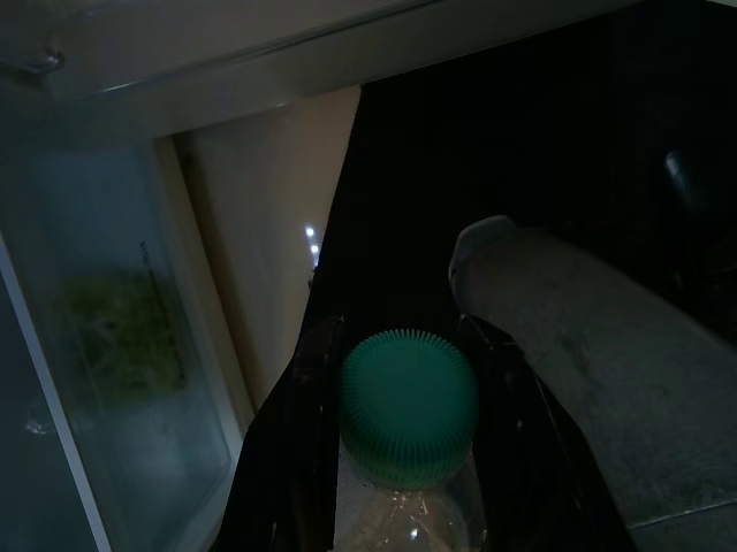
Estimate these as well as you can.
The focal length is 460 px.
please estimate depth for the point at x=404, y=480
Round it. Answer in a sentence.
The z-distance from the camera to the point at x=404, y=480 is 0.08 m.

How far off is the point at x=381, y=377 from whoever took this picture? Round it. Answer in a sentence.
Along the camera's viewing axis, the point at x=381, y=377 is 0.09 m out.

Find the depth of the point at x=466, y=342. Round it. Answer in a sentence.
From the viewpoint of this photo, the point at x=466, y=342 is 0.10 m away.

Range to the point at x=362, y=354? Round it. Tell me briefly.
The scene depth at the point at x=362, y=354 is 0.09 m.

